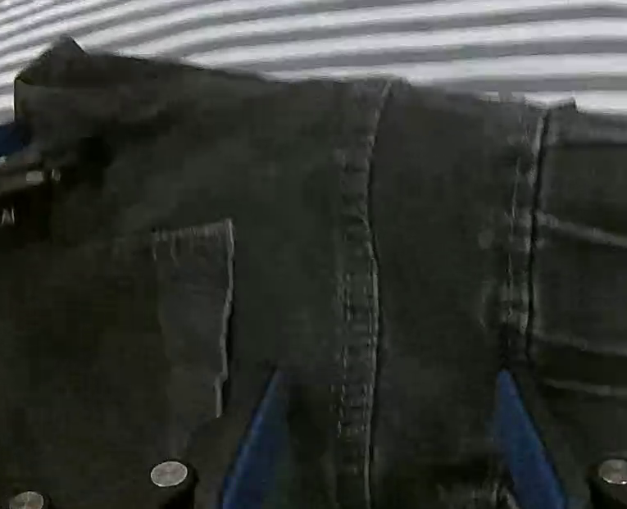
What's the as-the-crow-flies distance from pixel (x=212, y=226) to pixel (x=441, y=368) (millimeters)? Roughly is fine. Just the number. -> 79
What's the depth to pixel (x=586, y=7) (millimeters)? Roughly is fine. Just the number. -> 166
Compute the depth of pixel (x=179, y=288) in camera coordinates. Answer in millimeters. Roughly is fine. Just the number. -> 152
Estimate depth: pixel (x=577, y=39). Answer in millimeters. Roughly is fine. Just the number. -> 162
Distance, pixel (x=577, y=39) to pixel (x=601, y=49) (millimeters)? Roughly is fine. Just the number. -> 10
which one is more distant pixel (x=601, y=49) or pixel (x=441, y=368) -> pixel (x=601, y=49)
